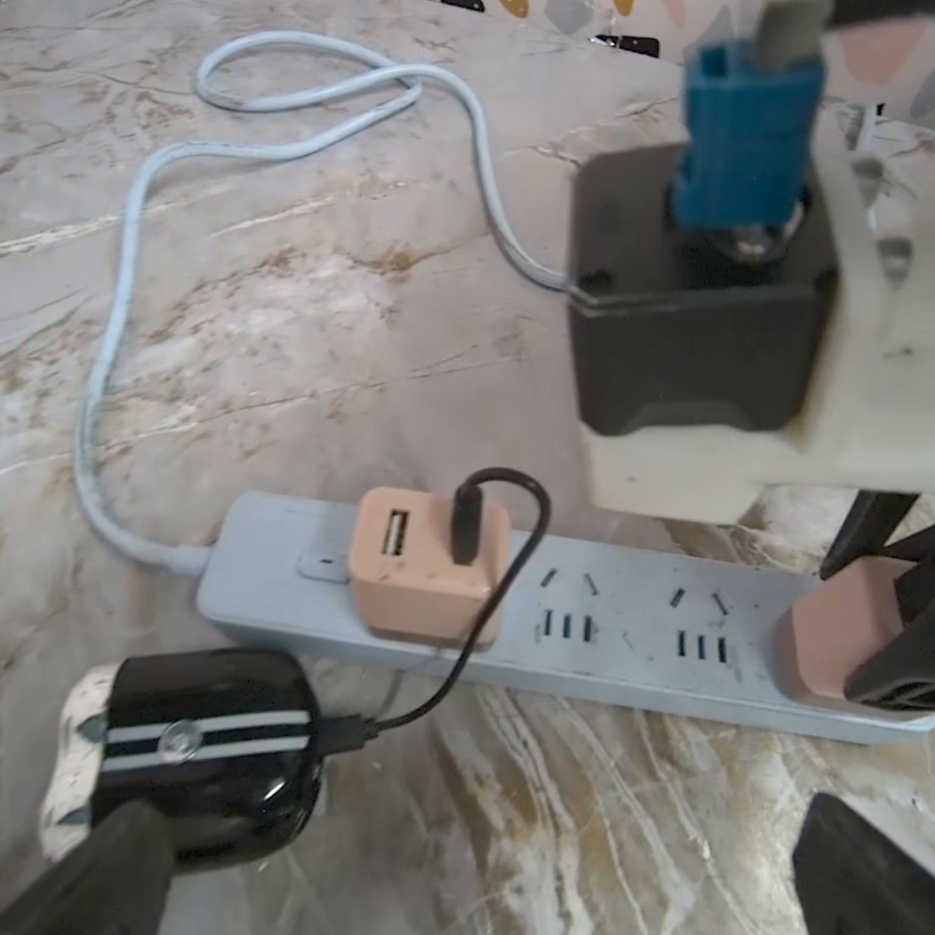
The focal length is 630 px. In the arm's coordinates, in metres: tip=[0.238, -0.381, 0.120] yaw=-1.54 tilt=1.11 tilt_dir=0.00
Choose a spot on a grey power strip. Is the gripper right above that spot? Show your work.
Grey power strip: at (632, 627)
Spot straight below the gripper: (460, 897)
Offset right in the picture ≈ 0.051 m
Offset up in the picture ≈ 0.064 m
Picture right, in the arm's axes = (cos(yaw), sin(yaw)) = (cos(-1.54), sin(-1.54)) = (0.031, -1.000)
Picture up, in the arm's axes = (-sin(yaw), cos(yaw)) = (1.000, 0.031)
Move = offset right · picture right + offset up · picture up = 0.051 · (0.031, -1.000) + 0.064 · (1.000, 0.031) = (0.066, -0.049) m
Target = tip + move = (0.238, -0.381) + (0.066, -0.049) = (0.304, -0.430) m
Length of the move = √(0.066² + (-0.049)²) = 0.082 m
Lined up (within 0.02 m)? 0.082 ≥ 0.02, so no
